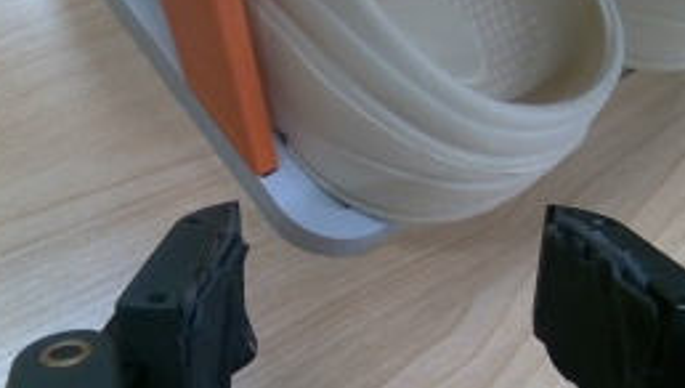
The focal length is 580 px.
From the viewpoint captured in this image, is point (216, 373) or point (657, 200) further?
point (657, 200)

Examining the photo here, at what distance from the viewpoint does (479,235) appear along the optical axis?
0.187 m

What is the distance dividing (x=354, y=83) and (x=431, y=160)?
2.5 centimetres

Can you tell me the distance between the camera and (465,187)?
0.472 feet

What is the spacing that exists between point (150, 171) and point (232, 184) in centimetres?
2.4

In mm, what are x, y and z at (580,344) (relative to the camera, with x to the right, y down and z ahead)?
(38, 24, 91)

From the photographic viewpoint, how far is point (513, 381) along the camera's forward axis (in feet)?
0.543

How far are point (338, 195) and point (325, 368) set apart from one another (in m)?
0.048

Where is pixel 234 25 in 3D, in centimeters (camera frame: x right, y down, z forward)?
(-2.5, -4.0, 13.9)

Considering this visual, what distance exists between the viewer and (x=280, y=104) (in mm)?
154

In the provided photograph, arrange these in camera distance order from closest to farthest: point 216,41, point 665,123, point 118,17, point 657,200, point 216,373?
1. point 216,373
2. point 216,41
3. point 118,17
4. point 657,200
5. point 665,123

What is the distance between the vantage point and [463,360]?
6.48 inches

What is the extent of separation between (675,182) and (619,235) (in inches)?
6.21

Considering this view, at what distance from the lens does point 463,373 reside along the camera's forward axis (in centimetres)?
16.3

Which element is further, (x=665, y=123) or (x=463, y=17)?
(x=665, y=123)

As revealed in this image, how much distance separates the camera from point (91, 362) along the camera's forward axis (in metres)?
0.066

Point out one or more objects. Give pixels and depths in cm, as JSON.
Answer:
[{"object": "orange post", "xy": [211, 41], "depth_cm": 14.5}, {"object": "beige slipper", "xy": [436, 67], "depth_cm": 12.8}]

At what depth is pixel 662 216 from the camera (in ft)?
0.697
